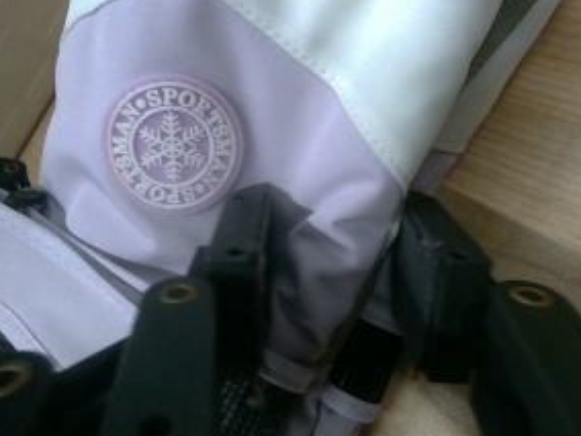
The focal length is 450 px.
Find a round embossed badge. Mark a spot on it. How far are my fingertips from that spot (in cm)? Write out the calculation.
Where the fingertips would meet: pixel (318, 230), depth ≈ 11.2 cm
Round embossed badge: pixel (174, 136), depth ≈ 9.4 cm
Forward = object depth − fingertip depth = 9.4 − 11.2 = -1.8 cm
Right of the fingertips ≈ -3.2 cm
Down from the fingertips ≈ -2.1 cm
Distance = √(forward² + right² + down²) = √((-1.8)² + (-3.2)² + (-2.1)²) = 4.2 cm
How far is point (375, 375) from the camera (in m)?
0.089
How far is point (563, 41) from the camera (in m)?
0.110
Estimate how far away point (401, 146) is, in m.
0.086
